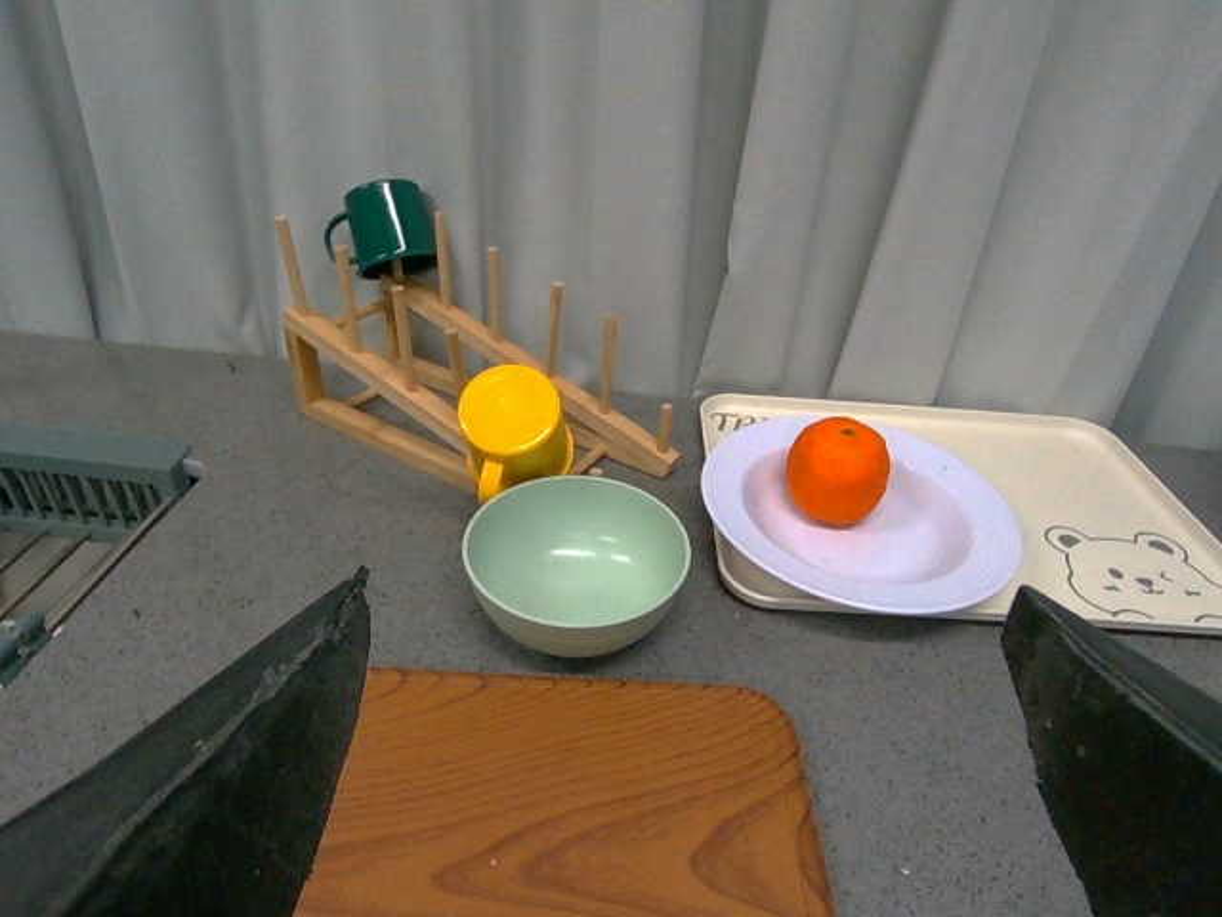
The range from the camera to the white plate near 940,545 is 57 cm.
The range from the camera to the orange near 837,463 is 54 cm.
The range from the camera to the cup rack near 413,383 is 59 cm.
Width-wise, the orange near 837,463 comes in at 7 cm.
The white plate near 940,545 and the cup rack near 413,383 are 42 cm apart.
